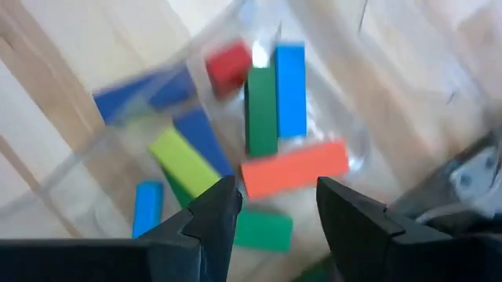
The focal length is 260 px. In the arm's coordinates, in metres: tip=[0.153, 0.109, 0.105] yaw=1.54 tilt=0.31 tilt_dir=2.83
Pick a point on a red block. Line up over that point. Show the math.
Red block: at (229, 63)
Going straight down, the gripper lands at: (257, 156)
Error right in the image ≈ -0.022 m
Error up in the image ≈ 0.061 m
Image right, in the arm's axes = (cos(yaw), sin(yaw)) = (cos(1.54), sin(1.54)) = (0.031, 1.000)
Image up, in the arm's axes = (-sin(yaw), cos(yaw)) = (-1.000, 0.031)
Move = error right * image right + error up * image up = -0.022 * (0.031, 1.000) + 0.061 * (-1.000, 0.031) = (-0.062, -0.020) m
New position = tip + move = (0.153, 0.109) + (-0.062, -0.020) = (0.091, 0.089) m
Distance to move = sqrt((-0.062)^2 + (-0.020)^2) = 0.065 m
Lined up to begin with (within 0.02 m)? 0.065 >= 0.02, so no
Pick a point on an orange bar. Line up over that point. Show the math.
Orange bar: at (276, 175)
Going straight down, the gripper lands at: (257, 156)
Error right in the image ≈ 0.016 m
Error up in the image ≈ -0.017 m
Image right, in the arm's axes = (cos(yaw), sin(yaw)) = (cos(1.54), sin(1.54)) = (0.031, 1.000)
Image up, in the arm's axes = (-sin(yaw), cos(yaw)) = (-1.000, 0.031)
Move = error right * image right + error up * image up = 0.016 * (0.031, 1.000) + (-0.017) * (-1.000, 0.031) = (0.017, 0.015) m
New position = tip + move = (0.153, 0.109) + (0.017, 0.015) = (0.170, 0.124) m
Distance to move = sqrt(0.017^2 + 0.015^2) = 0.023 m
Lined up to begin with (within 0.02 m)? 0.023 >= 0.02, so no
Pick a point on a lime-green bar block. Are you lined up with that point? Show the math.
Lime-green bar block: at (180, 160)
Going straight down, the gripper lands at: (257, 156)
Error right in the image ≈ -0.059 m
Error up in the image ≈ -0.001 m
Image right, in the arm's axes = (cos(yaw), sin(yaw)) = (cos(1.54), sin(1.54)) = (0.031, 1.000)
Image up, in the arm's axes = (-sin(yaw), cos(yaw)) = (-1.000, 0.031)
Move = error right * image right + error up * image up = -0.059 * (0.031, 1.000) + (-0.001) * (-1.000, 0.031) = (-0.001, -0.059) m
New position = tip + move = (0.153, 0.109) + (-0.001, -0.059) = (0.152, 0.050) m
Distance to move = sqrt((-0.001)^2 + (-0.059)^2) = 0.059 m
Lined up (within 0.02 m)? 0.059 >= 0.02, so no
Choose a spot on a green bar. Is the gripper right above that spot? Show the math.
Green bar: at (260, 83)
Going straight down, the gripper lands at: (257, 156)
Error right in the image ≈ 0.002 m
Error up in the image ≈ 0.059 m
Image right, in the arm's axes = (cos(yaw), sin(yaw)) = (cos(1.54), sin(1.54)) = (0.031, 1.000)
Image up, in the arm's axes = (-sin(yaw), cos(yaw)) = (-1.000, 0.031)
Move = error right * image right + error up * image up = 0.002 * (0.031, 1.000) + 0.059 * (-1.000, 0.031) = (-0.059, 0.004) m
New position = tip + move = (0.153, 0.109) + (-0.059, 0.004) = (0.094, 0.113) m
Distance to move = sqrt((-0.059)^2 + 0.004^2) = 0.059 m
Lined up (within 0.02 m)? 0.059 >= 0.02, so no
